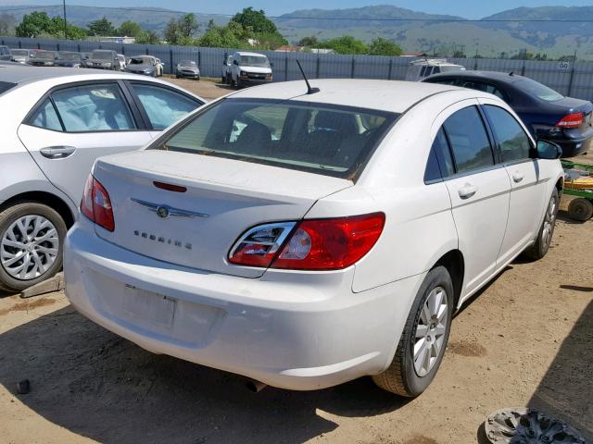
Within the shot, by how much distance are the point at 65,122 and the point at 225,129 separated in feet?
6.11

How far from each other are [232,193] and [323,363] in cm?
85

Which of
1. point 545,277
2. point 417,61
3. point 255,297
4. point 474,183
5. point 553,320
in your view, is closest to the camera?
point 255,297

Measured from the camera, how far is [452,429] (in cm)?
315

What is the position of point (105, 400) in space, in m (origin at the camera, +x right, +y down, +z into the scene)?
(-1.02, 0.96, 3.26)

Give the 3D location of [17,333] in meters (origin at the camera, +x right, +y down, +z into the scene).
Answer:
(-1.82, 0.73, 3.98)

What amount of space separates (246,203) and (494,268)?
2.36 meters

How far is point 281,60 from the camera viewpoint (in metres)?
47.2

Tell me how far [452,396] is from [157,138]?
91.6 inches

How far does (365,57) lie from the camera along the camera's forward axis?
1718 inches

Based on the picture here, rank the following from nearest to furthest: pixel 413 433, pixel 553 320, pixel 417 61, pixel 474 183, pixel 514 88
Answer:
pixel 413 433 → pixel 474 183 → pixel 553 320 → pixel 514 88 → pixel 417 61

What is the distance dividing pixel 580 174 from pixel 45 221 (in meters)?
6.52

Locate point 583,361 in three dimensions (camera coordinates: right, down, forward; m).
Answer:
(1.85, 0.90, 3.95)

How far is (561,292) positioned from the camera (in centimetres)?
516

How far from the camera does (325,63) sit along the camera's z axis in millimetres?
45500

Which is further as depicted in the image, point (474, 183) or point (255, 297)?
point (474, 183)

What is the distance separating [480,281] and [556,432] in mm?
1204

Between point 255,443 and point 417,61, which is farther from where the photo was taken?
point 417,61

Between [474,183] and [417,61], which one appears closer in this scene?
[474,183]

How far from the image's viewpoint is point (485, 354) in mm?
3961

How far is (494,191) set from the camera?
3.95 metres

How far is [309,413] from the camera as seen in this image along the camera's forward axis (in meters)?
3.23

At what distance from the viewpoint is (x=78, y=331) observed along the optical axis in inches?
159
